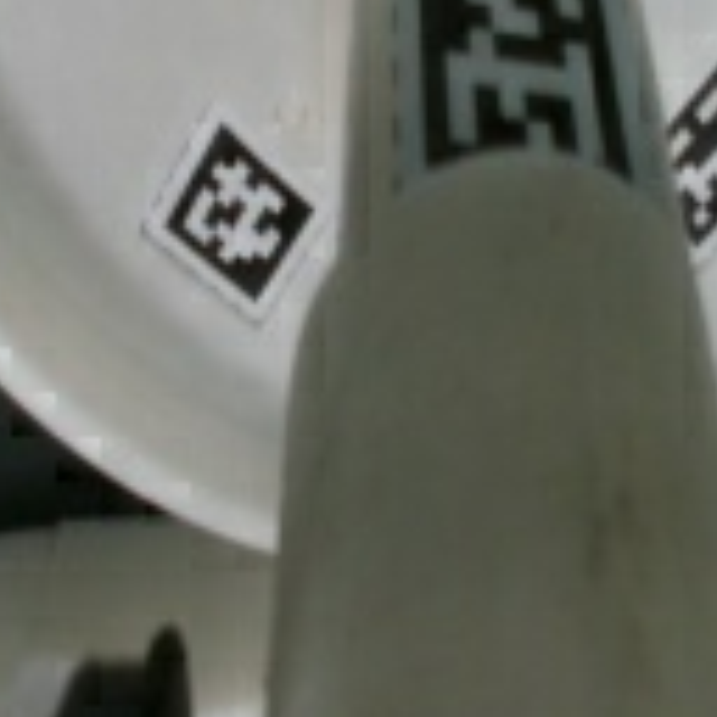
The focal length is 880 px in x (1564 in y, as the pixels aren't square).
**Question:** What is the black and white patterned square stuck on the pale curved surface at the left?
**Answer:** A printed fiducial marker

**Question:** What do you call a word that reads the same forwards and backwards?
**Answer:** A palindrome

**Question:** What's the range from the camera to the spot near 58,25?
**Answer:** around 6.0 in

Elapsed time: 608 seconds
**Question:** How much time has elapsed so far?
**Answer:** 608 seconds have elapsed.

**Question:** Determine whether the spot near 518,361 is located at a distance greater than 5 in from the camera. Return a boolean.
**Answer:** false

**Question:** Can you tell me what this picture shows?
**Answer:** A blurry close-up of a greyish rounded object in front of a white, round-edged surface with black and white square markers on it.

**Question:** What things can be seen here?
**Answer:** Patterned markers, a white round-edged surface, a greyish rounded object, a dark object in the corner

